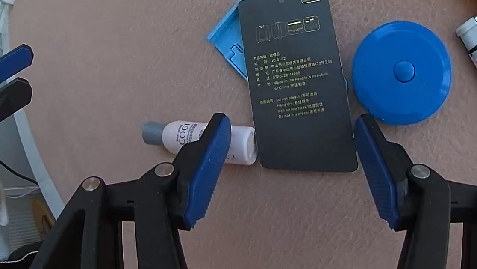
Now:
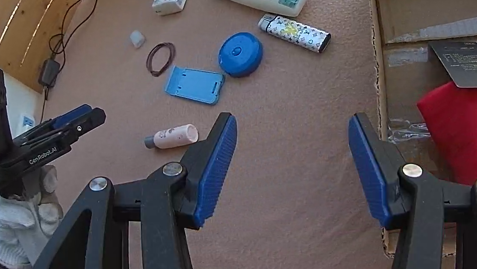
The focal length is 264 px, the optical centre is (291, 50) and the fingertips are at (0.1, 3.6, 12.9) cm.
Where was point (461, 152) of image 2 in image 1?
out of view
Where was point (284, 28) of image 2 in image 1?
out of view
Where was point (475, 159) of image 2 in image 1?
out of view
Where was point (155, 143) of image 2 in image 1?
[164, 143]
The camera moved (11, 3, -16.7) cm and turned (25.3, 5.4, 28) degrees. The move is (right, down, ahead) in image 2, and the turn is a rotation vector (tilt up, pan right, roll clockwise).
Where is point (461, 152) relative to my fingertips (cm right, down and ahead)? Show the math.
Same point in image 1: out of view, so can't triangulate
Depth by eye ≈ 12.8 cm
Right of the camera ≈ 10.4 cm
Down from the camera ≈ 6.2 cm
Offset = (right, down, depth) - fingertips = (10.4, 6.2, 12.8) - (0.1, 3.6, 12.9) = (10.3, 2.6, -0.1) cm
Between the fingers? no
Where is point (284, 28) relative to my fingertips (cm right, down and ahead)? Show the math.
Same point in image 1: out of view, so can't triangulate
Depth by eye ≈ 27.4 cm
Right of the camera = (x - centre x) · depth / focal length = (284 - 291) · 27.4 / 264 = -0.7 cm
Down from the camera = (y - centre y) · depth / focal length = (28 - 50) · 27.4 / 264 = -2.3 cm
Offset = (right, down, depth) - fingertips = (-0.7, -2.3, 27.4) - (0.1, 3.6, 12.9) = (-0.8, -5.9, 14.5) cm
Between the fingers? no
